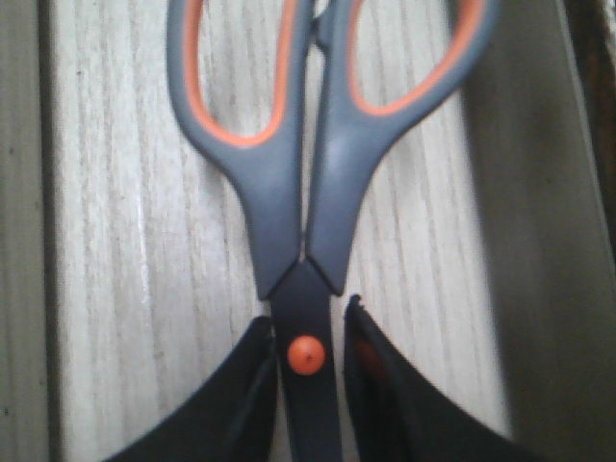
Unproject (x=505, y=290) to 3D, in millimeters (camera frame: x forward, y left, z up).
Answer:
(185, -78, -27)

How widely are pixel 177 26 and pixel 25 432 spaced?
118 millimetres

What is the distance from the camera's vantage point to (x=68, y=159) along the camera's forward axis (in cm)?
15.0

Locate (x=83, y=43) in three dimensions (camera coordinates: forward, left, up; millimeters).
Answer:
(158, 73, 58)

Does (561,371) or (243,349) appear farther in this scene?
(561,371)

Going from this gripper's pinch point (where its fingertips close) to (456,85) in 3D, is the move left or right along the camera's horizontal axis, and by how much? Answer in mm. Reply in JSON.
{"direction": "right", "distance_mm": 28}

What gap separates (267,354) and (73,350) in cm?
7.8

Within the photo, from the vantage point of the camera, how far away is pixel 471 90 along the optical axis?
0.20 m

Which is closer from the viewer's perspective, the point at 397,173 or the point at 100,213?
the point at 100,213

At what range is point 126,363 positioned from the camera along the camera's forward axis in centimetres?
14.5

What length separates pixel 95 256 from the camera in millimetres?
148

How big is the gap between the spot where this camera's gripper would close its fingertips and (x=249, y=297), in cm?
4.8

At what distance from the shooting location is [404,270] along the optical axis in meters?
0.18

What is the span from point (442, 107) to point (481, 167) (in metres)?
0.03

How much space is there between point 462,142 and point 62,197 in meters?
0.15

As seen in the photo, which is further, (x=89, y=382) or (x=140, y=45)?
(x=140, y=45)

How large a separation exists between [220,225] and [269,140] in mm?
69

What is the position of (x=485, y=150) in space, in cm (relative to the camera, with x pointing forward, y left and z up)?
(19.4, -7.4, 2.8)

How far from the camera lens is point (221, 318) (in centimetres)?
15.6

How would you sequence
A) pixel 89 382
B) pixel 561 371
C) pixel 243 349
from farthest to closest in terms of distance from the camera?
pixel 561 371 → pixel 89 382 → pixel 243 349

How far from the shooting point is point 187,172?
160mm

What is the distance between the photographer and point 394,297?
174 millimetres

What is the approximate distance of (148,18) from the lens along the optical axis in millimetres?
165

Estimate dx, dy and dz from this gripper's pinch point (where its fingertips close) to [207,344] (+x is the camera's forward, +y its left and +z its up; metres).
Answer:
(0.037, 0.035, -0.008)

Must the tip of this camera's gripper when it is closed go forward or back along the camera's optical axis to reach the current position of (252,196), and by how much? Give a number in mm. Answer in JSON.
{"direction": "back", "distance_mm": 18}

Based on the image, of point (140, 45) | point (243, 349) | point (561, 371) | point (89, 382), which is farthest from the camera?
point (561, 371)

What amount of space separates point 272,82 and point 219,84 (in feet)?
0.06
